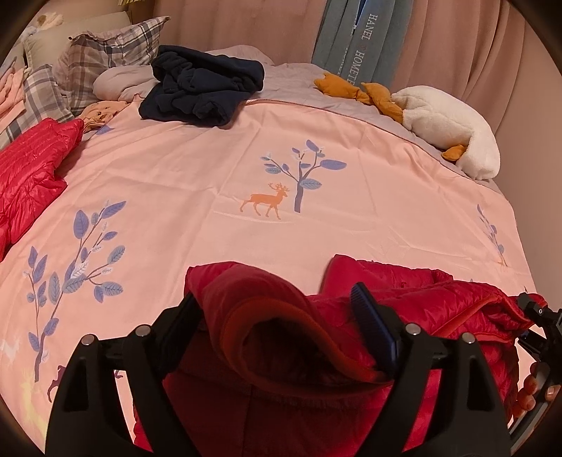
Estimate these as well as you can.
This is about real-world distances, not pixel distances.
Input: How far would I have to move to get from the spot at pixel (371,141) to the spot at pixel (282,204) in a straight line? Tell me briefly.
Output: roughly 31.8 centimeters
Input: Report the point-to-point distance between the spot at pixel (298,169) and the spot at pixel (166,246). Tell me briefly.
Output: Roughly 25.5 centimeters.
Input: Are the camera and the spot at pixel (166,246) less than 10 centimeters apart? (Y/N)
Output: N.
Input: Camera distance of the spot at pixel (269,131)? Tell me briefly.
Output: Close to 46.3 centimeters.
